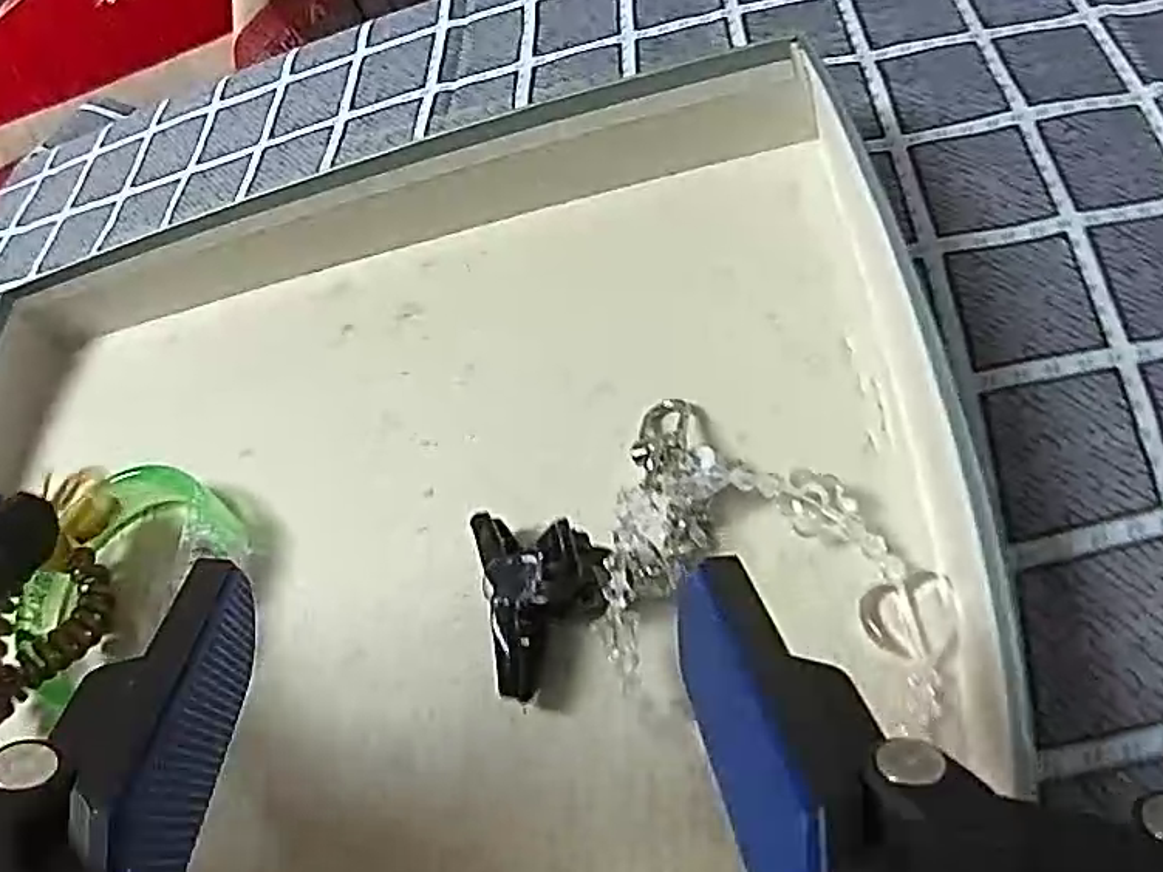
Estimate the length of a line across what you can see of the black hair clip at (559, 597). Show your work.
Physical span ≈ 2.3 cm
Edges: (490, 609), (603, 590)
Apparent span = √((603 - 490)² + (609 - 590)²) = 115 px
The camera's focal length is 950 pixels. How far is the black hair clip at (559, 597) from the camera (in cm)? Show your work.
Distance = focal length × physical span / apparent span = 950 × 2.3 / 115 = 19.0 cm
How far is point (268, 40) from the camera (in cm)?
90.1
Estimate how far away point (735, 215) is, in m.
0.250
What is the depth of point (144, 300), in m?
0.324
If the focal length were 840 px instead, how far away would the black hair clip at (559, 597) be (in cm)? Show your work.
Distance = focal length × physical span / apparent span = 840 × 2.3 / 115 = 16.8 cm
